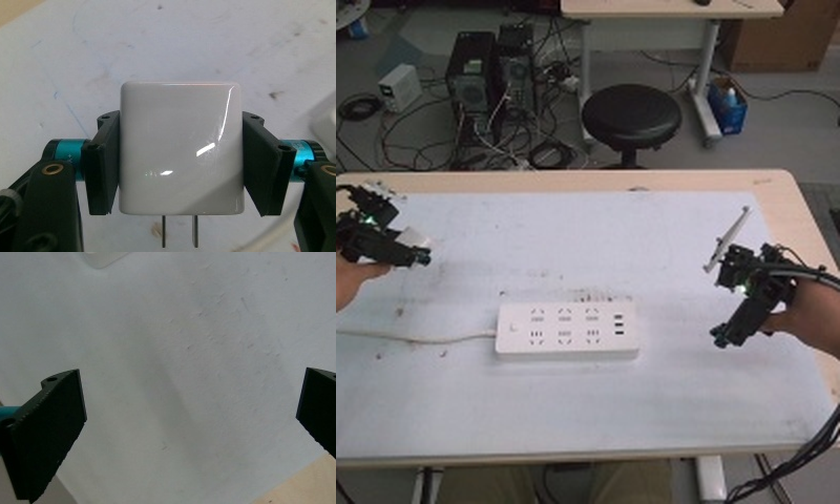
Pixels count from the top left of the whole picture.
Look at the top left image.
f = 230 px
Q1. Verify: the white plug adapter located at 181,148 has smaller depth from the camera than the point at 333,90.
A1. yes

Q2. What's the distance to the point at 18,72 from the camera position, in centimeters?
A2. approx. 24.0 cm

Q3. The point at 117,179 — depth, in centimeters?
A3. approx. 9.3 cm

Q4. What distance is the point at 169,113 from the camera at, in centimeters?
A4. approx. 9.2 cm

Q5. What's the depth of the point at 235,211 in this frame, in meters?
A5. approx. 0.090 m

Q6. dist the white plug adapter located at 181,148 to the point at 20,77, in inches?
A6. approx. 9.0 in

